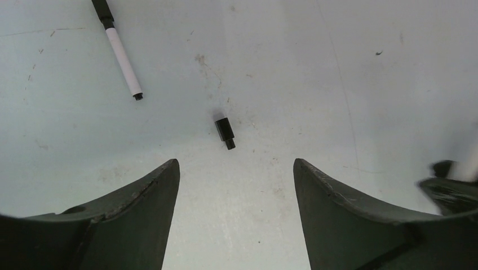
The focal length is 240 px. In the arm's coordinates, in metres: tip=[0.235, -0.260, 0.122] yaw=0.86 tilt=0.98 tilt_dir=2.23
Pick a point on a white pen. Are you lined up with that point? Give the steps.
White pen: pixel (113, 40)
Spot straight below the gripper: (208, 158)
Gap right in the image ≈ -0.093 m
Gap up in the image ≈ 0.114 m
Image right, in the arm's axes = (cos(yaw), sin(yaw)) = (cos(0.86), sin(0.86)) = (0.652, 0.758)
Image up, in the arm's axes = (-sin(yaw), cos(yaw)) = (-0.758, 0.652)
Move = gap right · image right + gap up · image up = -0.093 · (0.652, 0.758) + 0.114 · (-0.758, 0.652) = (-0.147, 0.004) m
New position = tip + move = (0.235, -0.260) + (-0.147, 0.004) = (0.088, -0.256) m
Distance to move = √((-0.147)² + 0.004²) = 0.147 m
Lined up (within 0.02 m)? 0.147 ≥ 0.02, so no
